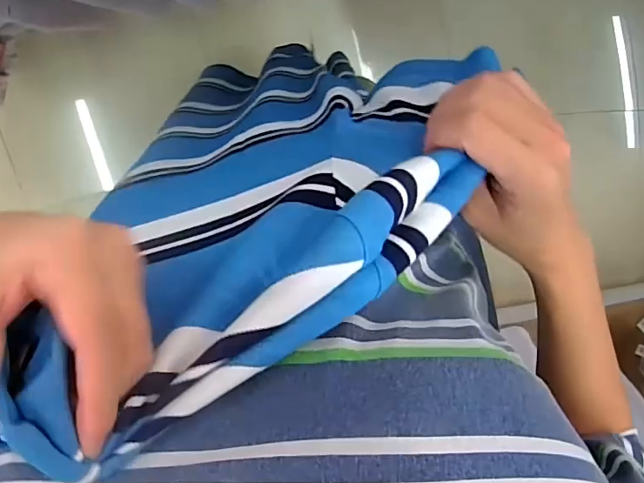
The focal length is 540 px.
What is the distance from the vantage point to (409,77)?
39.3 centimetres

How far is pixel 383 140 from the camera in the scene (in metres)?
0.33

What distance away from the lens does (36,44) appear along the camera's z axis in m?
1.05

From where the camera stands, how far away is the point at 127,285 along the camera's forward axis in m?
0.20

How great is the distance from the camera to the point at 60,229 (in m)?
0.18

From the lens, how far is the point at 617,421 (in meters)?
0.34
